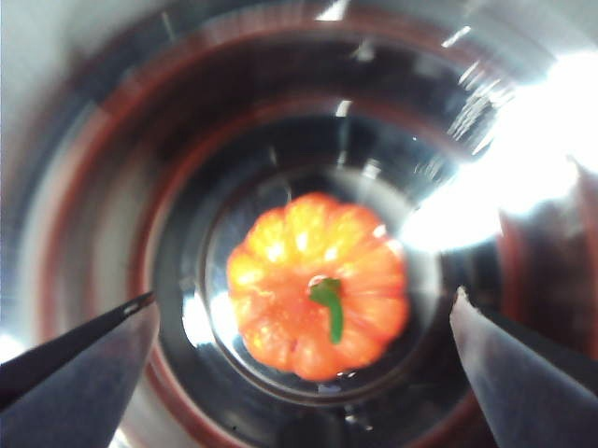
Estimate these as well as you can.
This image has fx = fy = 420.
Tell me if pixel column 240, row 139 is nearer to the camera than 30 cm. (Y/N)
Y
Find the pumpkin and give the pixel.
column 315, row 286
